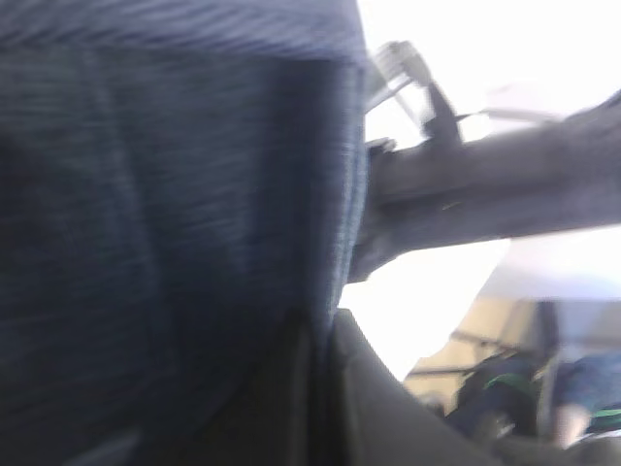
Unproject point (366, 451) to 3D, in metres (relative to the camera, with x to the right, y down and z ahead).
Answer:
(0.007, 0.031, 0.064)

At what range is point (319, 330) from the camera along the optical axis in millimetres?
107

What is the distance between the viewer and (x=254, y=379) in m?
0.09

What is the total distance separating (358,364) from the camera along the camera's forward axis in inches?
3.56

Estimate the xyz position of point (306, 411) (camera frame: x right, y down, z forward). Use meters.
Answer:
(-0.001, 0.032, 0.079)

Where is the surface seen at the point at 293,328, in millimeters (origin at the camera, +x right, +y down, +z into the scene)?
(-4, 24, 105)

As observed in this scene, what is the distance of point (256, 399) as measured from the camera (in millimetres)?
78

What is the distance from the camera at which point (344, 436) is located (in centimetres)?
7.3

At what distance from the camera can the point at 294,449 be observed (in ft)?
0.21

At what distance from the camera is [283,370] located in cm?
8.8

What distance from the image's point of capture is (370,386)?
83 mm

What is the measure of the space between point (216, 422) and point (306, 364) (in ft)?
0.08

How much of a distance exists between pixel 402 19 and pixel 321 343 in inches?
21.37

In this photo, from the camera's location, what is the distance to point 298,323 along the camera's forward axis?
0.11m
